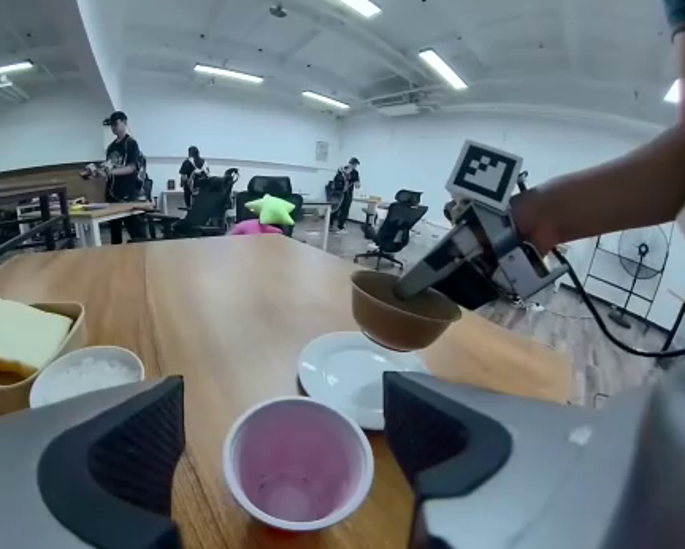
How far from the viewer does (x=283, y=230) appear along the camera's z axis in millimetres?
1659

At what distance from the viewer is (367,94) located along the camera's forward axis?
203.43 inches

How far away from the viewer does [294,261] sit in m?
0.667

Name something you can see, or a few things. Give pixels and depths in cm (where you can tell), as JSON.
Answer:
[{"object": "white plate", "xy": [346, 375], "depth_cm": 27.4}, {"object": "cup", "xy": [298, 460]}]

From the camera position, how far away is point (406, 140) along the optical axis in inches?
215.29

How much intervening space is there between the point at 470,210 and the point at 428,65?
547.1cm

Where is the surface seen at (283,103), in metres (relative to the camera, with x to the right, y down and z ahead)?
(-1.374, -4.460, 5.261)

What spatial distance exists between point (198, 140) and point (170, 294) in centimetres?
583.8

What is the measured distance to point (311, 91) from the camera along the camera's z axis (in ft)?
14.481

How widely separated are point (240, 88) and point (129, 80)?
255.9 centimetres

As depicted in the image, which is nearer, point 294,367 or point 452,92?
point 294,367

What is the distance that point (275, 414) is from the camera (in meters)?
0.138

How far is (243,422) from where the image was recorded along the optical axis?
12.1cm

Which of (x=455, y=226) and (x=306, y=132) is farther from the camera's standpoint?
(x=306, y=132)

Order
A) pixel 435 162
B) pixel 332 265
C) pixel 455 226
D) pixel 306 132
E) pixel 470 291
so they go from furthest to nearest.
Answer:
pixel 306 132 > pixel 435 162 > pixel 332 265 > pixel 470 291 > pixel 455 226

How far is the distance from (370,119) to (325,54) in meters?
2.568

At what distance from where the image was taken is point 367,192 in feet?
21.141

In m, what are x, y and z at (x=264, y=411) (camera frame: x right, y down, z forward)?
(-0.046, 0.087, 0.133)
